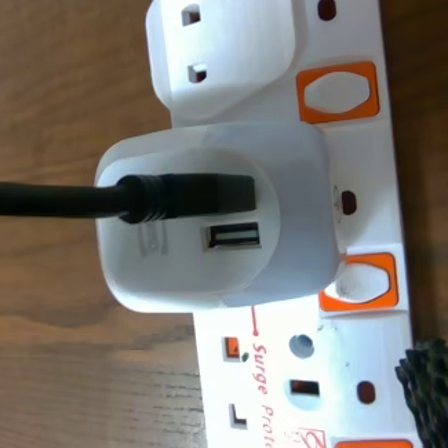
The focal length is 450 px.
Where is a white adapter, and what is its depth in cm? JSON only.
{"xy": [248, 258], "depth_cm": 10.4}
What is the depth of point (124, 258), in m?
0.123
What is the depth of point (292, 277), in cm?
10.4
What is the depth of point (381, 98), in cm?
12.4
